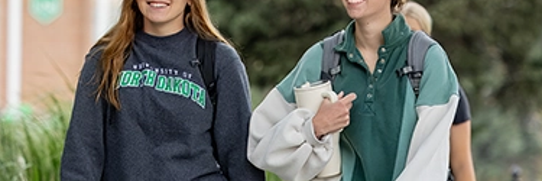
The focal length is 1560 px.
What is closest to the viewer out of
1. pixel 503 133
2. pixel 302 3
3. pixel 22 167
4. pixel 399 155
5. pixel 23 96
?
pixel 399 155

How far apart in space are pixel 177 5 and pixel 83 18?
5285 centimetres

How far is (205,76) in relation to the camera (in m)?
5.27

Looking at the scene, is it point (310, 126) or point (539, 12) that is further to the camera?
point (539, 12)

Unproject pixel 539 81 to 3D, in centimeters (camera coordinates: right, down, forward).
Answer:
(594, -20, 3499)

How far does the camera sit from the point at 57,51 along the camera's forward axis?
57.9 m

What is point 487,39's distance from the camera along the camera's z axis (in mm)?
33626

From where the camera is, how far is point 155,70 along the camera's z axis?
524 centimetres

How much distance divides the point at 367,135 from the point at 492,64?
1170 inches

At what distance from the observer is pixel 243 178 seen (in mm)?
5300

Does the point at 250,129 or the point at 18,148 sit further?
the point at 18,148

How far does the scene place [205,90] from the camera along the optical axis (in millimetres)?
5245

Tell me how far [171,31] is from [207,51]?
160 mm

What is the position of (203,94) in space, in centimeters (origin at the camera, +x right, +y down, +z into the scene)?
(-23, 1, 522)

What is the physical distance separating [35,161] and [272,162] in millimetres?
3981

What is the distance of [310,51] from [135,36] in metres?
0.61

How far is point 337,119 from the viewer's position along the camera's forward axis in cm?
508

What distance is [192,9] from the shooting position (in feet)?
17.8

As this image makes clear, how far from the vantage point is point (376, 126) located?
5.21 meters

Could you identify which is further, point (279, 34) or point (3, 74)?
point (3, 74)

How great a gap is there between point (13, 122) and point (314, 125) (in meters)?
4.72

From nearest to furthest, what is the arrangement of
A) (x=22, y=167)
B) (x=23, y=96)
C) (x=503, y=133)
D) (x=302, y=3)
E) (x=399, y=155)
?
(x=399, y=155), (x=22, y=167), (x=23, y=96), (x=302, y=3), (x=503, y=133)

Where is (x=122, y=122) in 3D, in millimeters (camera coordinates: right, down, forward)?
(-499, 107, 5213)
